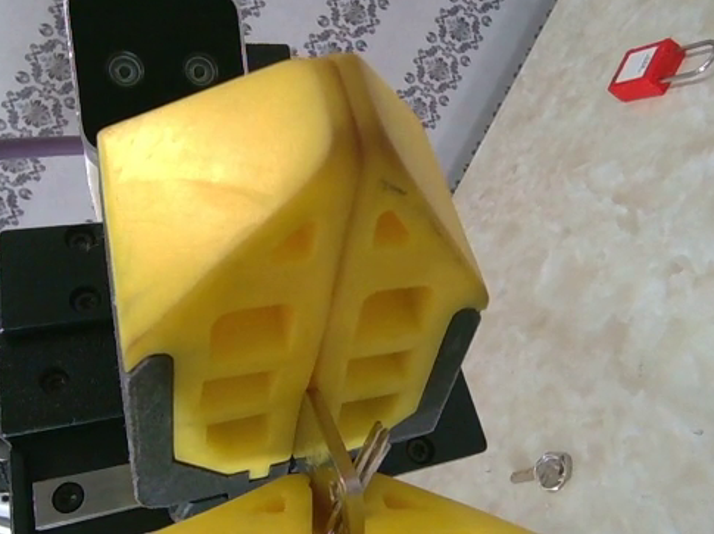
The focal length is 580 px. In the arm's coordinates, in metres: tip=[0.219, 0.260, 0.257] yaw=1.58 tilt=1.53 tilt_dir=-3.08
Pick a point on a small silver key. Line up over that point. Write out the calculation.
Small silver key: pixel (352, 484)
Going straight down, the gripper lands at: (332, 502)
Error right in the image: about 0.014 m
Error up in the image: about -0.010 m, ignoring height (the point only appears above the landing spot because of the viewpoint)
Image right, in the arm's axes = (cos(yaw), sin(yaw)) = (cos(1.58), sin(1.58)) = (-0.009, 1.000)
Image up, in the arm's axes = (-sin(yaw), cos(yaw)) = (-1.000, -0.009)
Move = error right * image right + error up * image up = 0.014 * (-0.009, 1.000) + (-0.010) * (-1.000, -0.009) = (0.010, 0.014) m
Goal = tip + move = (0.219, 0.260) + (0.010, 0.014) = (0.229, 0.274) m
Distance to move = sqrt(0.010^2 + 0.014^2) = 0.017 m
Lined up to begin with (within 0.02 m)? 0.017 < 0.02, so yes
